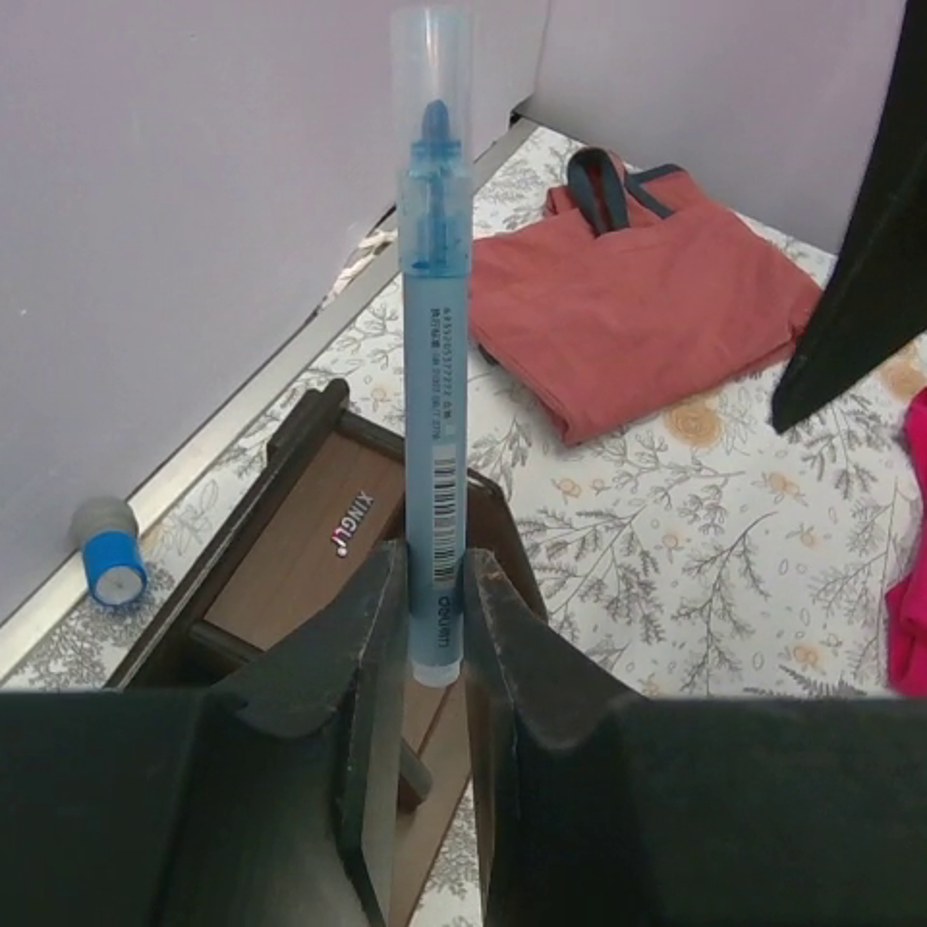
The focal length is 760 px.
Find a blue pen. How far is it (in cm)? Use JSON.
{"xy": [431, 37], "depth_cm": 11.4}
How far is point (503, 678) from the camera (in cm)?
8.2
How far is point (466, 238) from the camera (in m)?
0.125
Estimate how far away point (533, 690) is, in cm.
7.8
